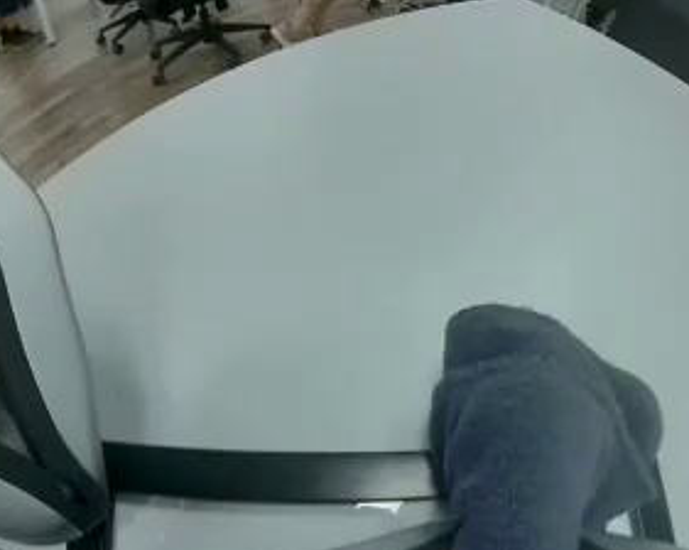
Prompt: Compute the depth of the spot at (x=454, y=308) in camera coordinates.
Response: 6.1 in.

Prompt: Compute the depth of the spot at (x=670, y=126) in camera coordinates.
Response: 11.0 in.

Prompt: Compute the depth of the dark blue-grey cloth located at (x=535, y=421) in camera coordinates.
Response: 2.9 in.

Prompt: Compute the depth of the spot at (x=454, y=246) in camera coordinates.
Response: 7.0 in.

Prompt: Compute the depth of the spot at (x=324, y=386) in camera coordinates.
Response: 5.5 in.

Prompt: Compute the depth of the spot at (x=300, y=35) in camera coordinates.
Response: 85.8 in.

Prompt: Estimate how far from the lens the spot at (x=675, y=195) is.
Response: 8.2 in.

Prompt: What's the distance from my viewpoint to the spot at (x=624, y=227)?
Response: 7.3 in.

